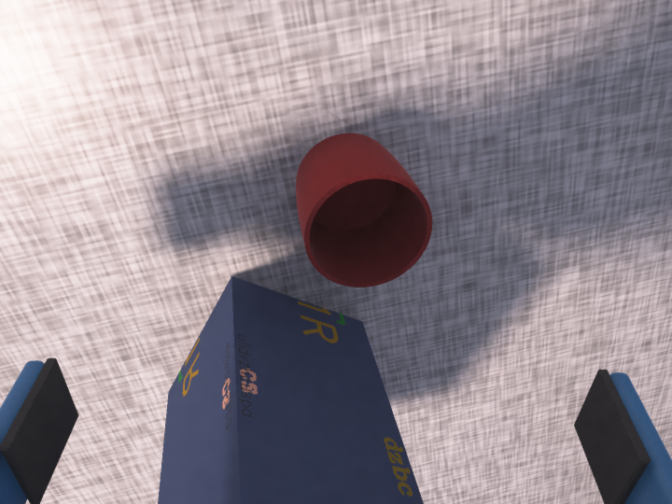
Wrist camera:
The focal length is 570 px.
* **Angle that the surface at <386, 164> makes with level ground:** 89°
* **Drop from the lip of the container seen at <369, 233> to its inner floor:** 2.5 cm
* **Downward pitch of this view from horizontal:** 56°
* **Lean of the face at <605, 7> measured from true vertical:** 90°
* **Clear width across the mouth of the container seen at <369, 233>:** 2.9 cm
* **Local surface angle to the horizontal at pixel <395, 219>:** 87°
